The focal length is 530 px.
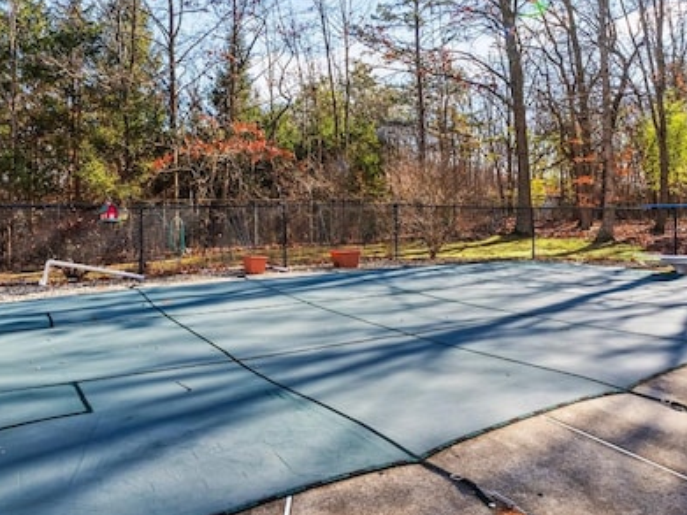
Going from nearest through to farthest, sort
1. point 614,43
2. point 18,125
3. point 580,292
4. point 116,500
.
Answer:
point 116,500 → point 580,292 → point 18,125 → point 614,43

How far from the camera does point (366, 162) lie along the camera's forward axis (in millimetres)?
21065

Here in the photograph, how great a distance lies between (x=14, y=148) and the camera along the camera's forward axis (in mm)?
12980

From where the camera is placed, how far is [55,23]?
1411 centimetres

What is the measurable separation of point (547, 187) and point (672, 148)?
640 cm

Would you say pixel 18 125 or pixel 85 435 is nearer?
pixel 85 435

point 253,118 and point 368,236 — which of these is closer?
point 368,236

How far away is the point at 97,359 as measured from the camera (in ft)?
13.6

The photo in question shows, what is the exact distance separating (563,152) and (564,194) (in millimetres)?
3699

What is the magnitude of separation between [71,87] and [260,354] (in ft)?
43.0

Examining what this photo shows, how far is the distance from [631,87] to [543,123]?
7.56 m

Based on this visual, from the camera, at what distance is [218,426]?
9.44 feet

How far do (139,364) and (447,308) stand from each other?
3525 millimetres

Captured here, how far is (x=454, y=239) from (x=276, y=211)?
4778mm

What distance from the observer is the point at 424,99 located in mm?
21517

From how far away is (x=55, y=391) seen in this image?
3.38 meters

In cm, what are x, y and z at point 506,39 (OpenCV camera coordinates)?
(478, -647, 1585)

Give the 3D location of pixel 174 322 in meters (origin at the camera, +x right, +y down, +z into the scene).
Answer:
(-1.77, 0.67, 5.51)

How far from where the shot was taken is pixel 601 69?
15.2 m

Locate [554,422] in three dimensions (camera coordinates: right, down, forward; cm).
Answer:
(111, 87, 305)

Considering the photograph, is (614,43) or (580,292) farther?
(614,43)

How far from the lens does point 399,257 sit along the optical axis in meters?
12.5

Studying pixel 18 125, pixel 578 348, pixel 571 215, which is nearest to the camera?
pixel 578 348
